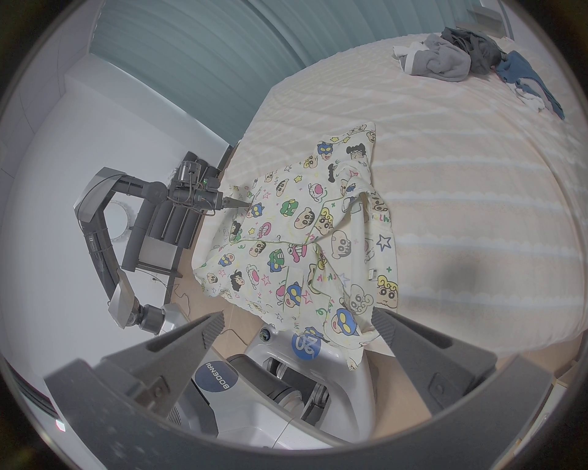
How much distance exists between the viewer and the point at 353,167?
0.860 ft

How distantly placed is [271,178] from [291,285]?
315 millimetres

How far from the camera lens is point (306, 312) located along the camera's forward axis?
0.266 m

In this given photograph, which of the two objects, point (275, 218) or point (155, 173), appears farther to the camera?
point (155, 173)

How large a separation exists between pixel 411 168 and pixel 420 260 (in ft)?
0.550

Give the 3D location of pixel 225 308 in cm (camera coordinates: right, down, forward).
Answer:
(-50.5, 54.9, 105.1)

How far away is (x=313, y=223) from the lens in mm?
312

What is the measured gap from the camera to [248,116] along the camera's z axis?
5.483 ft

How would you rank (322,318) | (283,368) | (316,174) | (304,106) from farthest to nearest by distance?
(304,106) → (283,368) → (316,174) → (322,318)

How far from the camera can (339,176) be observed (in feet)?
0.909

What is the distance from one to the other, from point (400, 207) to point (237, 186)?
0.551 meters

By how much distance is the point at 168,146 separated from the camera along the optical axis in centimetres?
154.7

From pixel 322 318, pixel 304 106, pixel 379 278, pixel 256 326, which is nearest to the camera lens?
pixel 379 278

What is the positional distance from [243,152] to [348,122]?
0.543 metres

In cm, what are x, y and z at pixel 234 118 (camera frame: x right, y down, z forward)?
(-77.8, -152.6, 170.1)

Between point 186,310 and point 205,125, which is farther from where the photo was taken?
point 205,125

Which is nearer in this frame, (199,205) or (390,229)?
(390,229)

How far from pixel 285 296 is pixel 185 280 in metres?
1.915

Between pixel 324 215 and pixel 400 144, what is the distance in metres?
0.221

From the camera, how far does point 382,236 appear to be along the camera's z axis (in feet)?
0.754

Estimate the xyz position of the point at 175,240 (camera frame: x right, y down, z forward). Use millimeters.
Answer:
(-1444, 71, 1663)

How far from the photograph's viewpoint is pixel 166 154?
155.9cm

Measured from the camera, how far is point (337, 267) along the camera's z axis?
0.260 m
